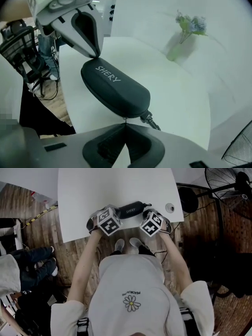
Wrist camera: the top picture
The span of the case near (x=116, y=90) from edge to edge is 7.2 cm.
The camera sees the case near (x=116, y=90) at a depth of 11.7 cm.
